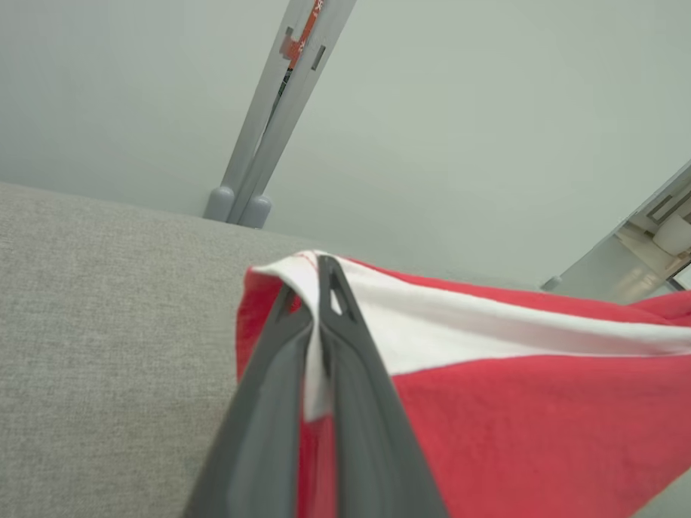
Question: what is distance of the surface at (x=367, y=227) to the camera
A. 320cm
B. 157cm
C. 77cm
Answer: C

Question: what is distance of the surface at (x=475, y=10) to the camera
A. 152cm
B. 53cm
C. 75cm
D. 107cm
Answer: B

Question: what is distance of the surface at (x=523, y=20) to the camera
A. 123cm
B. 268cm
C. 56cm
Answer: C

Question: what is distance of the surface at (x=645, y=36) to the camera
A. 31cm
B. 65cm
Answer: B

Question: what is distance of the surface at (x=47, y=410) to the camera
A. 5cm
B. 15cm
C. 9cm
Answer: B

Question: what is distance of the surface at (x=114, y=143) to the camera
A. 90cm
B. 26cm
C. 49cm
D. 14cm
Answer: C

